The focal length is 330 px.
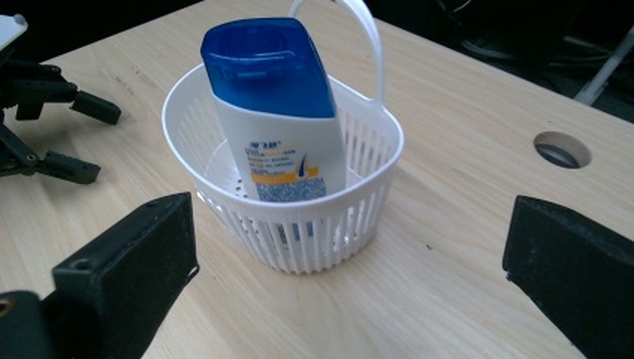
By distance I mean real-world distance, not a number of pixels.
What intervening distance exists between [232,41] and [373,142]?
0.375ft

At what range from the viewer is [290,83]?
0.135 m

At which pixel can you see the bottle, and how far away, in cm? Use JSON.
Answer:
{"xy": [278, 120], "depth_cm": 14.4}

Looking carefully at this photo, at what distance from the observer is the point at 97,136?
0.339 m

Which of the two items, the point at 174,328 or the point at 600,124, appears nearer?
the point at 174,328

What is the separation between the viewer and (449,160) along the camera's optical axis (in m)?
0.303

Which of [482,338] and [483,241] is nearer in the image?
[482,338]

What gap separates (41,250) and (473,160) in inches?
14.88

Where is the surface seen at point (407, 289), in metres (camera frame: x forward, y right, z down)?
(0.232, 0.065, 0.079)

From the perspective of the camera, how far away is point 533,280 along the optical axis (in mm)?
80

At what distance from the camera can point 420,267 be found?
24.2cm

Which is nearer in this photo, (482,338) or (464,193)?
(482,338)

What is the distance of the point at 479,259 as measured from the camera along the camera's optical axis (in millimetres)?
244

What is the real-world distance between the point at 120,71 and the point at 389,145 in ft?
1.248

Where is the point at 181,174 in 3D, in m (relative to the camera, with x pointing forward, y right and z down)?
(0.304, -0.126, -0.005)

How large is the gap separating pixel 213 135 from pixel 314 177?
0.382ft

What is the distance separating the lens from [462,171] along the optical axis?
294 millimetres

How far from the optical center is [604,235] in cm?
6.7
